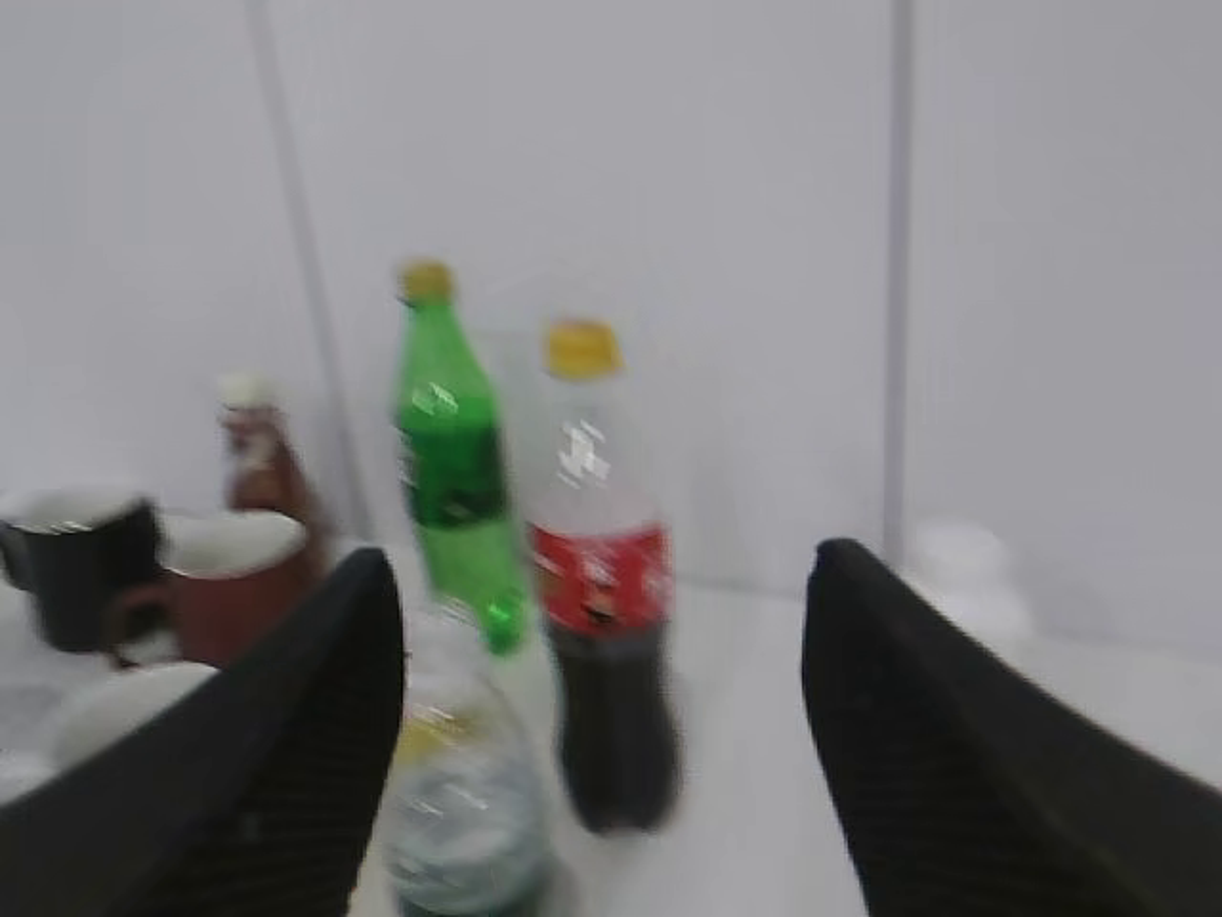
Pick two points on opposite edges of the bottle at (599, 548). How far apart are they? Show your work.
Physical size ≈ 22.9 cm
Edge pixels: (569, 322), (638, 828)
Size in the image = √((638 - 569)² + (828 - 322)²) = 511 px
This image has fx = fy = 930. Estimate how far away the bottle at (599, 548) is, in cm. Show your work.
Depth = focal length · physical size / size in the image = 930 · 22.9 / 511 = 41.7 cm
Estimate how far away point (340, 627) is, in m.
0.10
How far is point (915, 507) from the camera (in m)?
0.56
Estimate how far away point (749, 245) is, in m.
0.53
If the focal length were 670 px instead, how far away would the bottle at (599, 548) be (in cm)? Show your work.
Depth = focal length · physical size / size in the image = 670 · 22.9 / 511 = 30.0 cm
